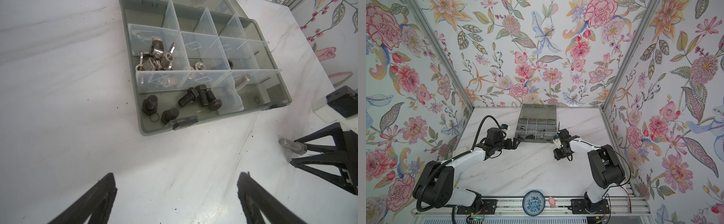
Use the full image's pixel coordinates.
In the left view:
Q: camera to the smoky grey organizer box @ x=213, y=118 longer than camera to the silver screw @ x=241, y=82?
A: Nope
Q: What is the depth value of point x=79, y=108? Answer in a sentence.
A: Point x=79, y=108 sits about 165 millimeters away.
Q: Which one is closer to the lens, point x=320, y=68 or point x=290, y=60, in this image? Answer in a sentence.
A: Point x=290, y=60 is closer.
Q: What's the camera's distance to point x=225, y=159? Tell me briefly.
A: 217 millimeters from the camera.
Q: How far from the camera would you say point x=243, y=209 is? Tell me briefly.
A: About 87 millimeters.
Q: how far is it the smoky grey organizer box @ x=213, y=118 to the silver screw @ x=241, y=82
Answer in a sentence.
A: I'd say 117 millimeters.
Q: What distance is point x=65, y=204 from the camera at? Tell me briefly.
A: Close to 135 millimeters.
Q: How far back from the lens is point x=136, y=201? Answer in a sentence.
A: I'd estimate 157 millimeters.
